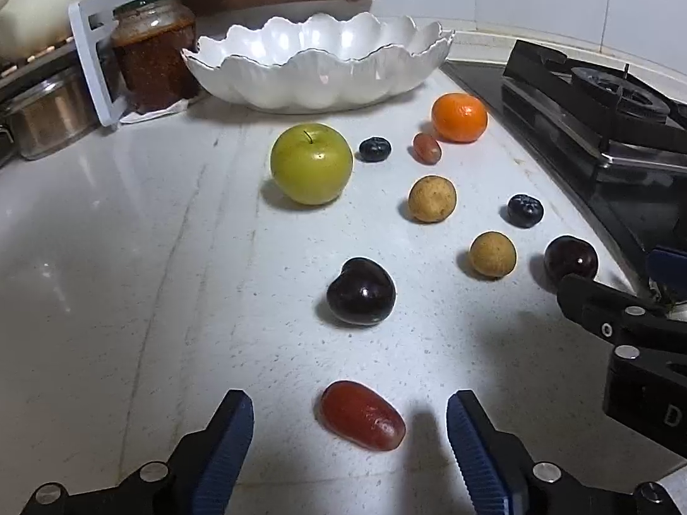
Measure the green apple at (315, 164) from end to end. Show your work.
Actual size ≈ 4.6 cm
Endpoints: (270, 164), (352, 164)
Apparent size = 352 - 270 = 82 px
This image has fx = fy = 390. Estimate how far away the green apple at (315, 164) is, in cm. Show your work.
Depth = focal length · actual size / apparent size = 390 · 4.6 / 82 = 21.9 cm
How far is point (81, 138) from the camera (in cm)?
37.5
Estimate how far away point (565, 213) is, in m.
0.221
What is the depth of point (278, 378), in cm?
15.2
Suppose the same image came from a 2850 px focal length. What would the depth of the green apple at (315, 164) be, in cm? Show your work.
Depth = focal length · actual size / apparent size = 2850 · 4.6 / 82 = 159.9 cm
